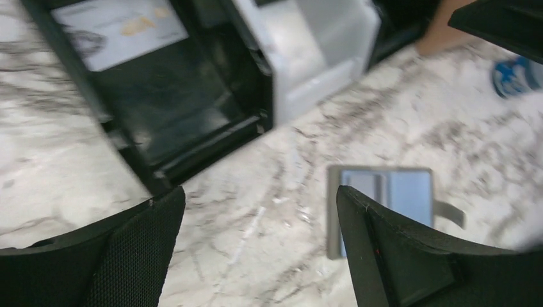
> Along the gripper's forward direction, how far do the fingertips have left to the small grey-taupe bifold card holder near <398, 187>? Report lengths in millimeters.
105 mm
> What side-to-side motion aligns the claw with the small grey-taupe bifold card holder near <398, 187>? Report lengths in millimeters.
160 mm to the right
